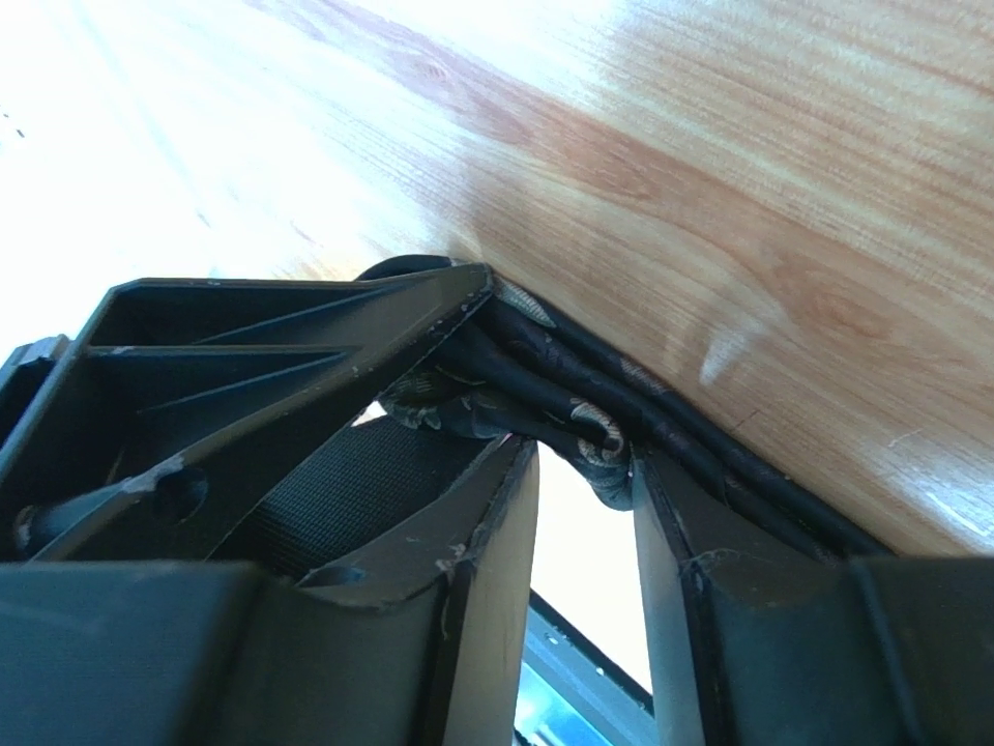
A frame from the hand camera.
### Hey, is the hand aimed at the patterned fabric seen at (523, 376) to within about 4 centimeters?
Yes

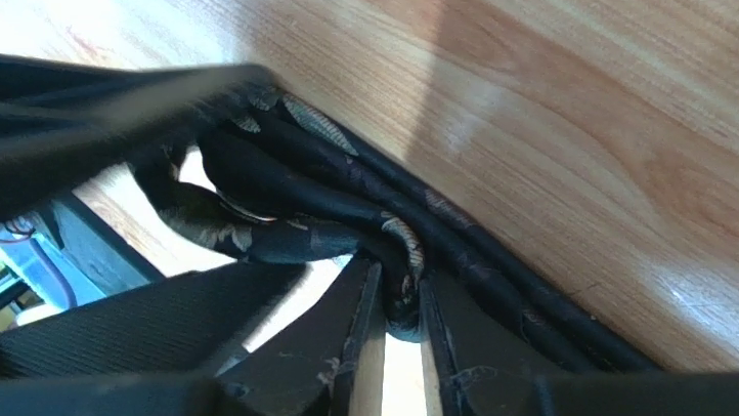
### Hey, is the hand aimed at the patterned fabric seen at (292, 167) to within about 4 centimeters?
Yes

